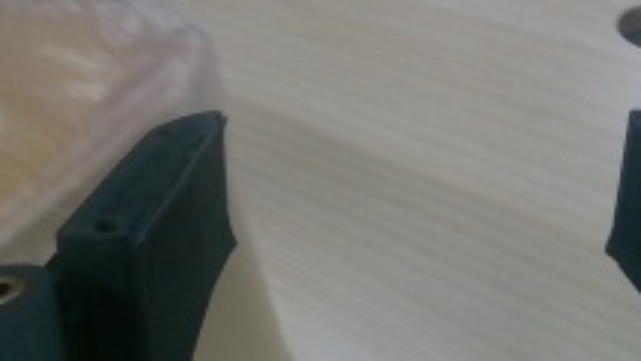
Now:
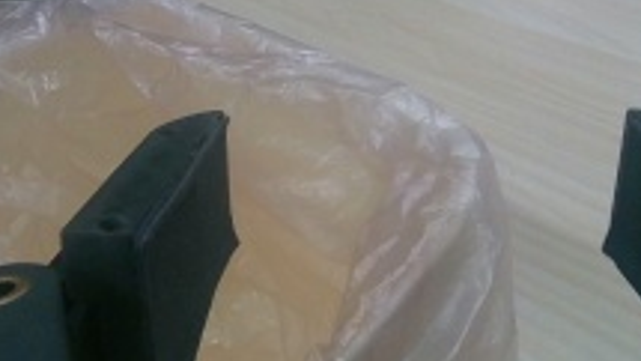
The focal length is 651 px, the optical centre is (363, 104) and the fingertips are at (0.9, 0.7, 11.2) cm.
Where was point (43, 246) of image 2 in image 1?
out of view
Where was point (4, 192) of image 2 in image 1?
out of view
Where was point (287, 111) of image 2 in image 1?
[57, 24]
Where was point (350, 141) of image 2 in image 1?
[108, 46]
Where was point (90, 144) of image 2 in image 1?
out of view
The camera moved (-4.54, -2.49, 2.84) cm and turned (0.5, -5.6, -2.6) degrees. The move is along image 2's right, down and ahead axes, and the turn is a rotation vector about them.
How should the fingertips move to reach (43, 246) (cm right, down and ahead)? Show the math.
Same point in image 1: out of view, so can't triangulate
Depth by eye ≈ 21.1 cm
Right of the camera = (x − centre x) × depth ÷ focal length = (43 − 363) × 21.1 ÷ 651 = -10.4 cm
Down from the camera = (y − centre y) × depth ÷ focal length = (246 − 104) × 21.1 ÷ 651 = 4.6 cm
Offset = (right, down, depth) − fingertips = (-10.4, 4.6, 21.1) − (0.9, 0.7, 11.2) = (-11.3, 3.9, 9.9) cm
Between the fingers? no
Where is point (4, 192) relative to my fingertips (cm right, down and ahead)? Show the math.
Same point in image 1: out of view, so can't triangulate
Depth by eye ≈ 20.4 cm
Right of the camera = (x − centre x) × depth ÷ focal length = (4 − 363) × 20.4 ÷ 651 = -11.2 cm
Down from the camera = (y − centre y) × depth ÷ focal length = (192 − 104) × 20.4 ÷ 651 = 2.8 cm
Offset = (right, down, depth) − fingertips = (-11.2, 2.8, 20.4) − (0.9, 0.7, 11.2) = (-12.1, 2.1, 9.2) cm
Between the fingers? no
